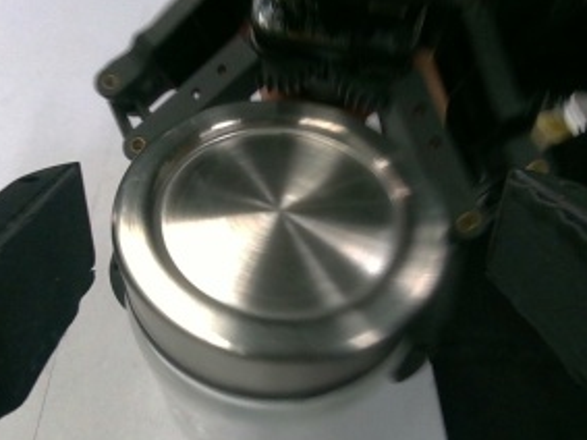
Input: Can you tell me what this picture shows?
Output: A close view from above of a round container with a shiny brushed-metal top, with black gripper parts around it and a pale surface below.
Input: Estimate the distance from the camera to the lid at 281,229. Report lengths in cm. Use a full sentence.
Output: The depth at the lid at 281,229 is 9.9 centimetres.
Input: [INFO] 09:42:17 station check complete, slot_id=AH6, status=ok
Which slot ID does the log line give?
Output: The slot ID is AH6.
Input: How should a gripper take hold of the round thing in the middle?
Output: Gently, by its sides.
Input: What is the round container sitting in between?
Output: It is between the dark jaws of the gripper.
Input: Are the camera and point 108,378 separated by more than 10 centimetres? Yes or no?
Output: Yes.
